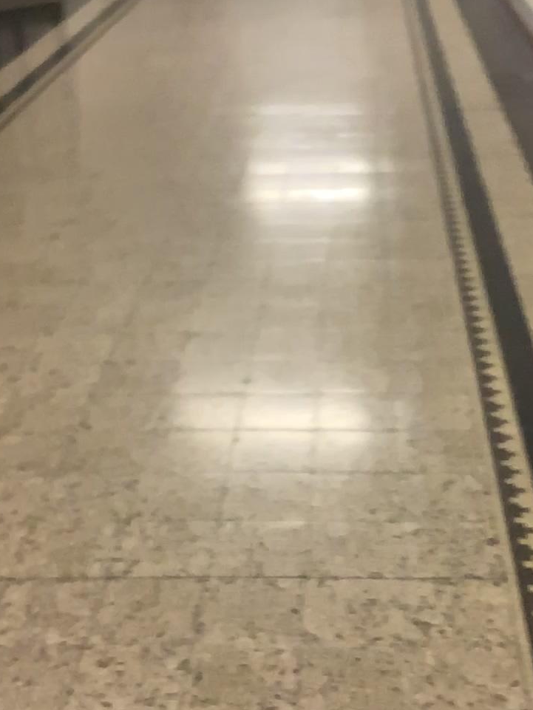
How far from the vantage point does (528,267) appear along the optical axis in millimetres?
3816

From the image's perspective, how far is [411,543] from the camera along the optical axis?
8.08ft

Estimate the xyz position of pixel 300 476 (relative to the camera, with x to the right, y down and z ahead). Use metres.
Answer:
(0.08, 0.28, 2.71)

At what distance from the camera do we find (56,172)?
4942 millimetres

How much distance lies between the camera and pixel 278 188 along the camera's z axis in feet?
15.2

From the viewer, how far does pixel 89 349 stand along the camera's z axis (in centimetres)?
338

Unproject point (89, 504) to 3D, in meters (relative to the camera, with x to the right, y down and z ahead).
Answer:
(-0.39, 0.33, 2.65)

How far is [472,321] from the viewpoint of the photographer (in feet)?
11.4

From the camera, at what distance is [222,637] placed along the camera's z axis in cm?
222

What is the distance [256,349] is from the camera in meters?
3.33

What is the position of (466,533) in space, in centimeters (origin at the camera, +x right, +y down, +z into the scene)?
(42, 37, 249)

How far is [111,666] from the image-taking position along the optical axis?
7.08 ft
